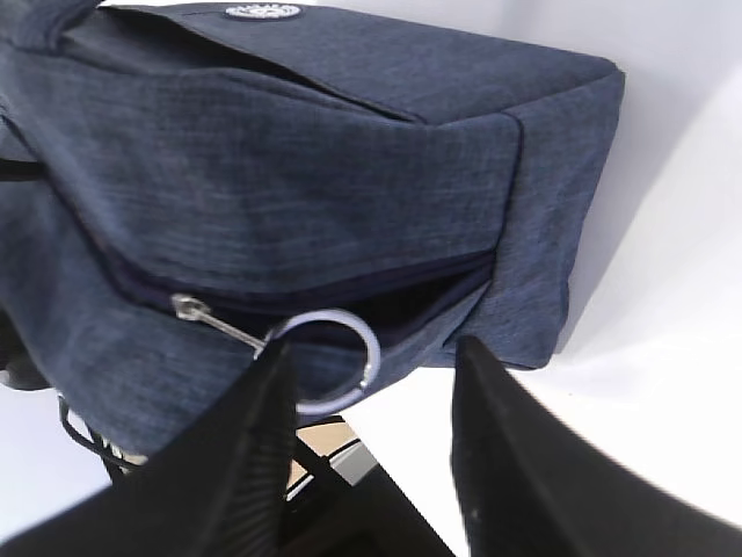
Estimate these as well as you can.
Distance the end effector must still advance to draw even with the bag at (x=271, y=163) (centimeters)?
2.4 centimetres

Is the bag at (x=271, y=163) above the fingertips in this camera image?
yes

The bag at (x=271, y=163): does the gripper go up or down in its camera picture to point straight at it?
up

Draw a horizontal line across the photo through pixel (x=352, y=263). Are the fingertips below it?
yes

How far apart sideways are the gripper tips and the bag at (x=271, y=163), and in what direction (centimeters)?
left: 2.1 centimetres

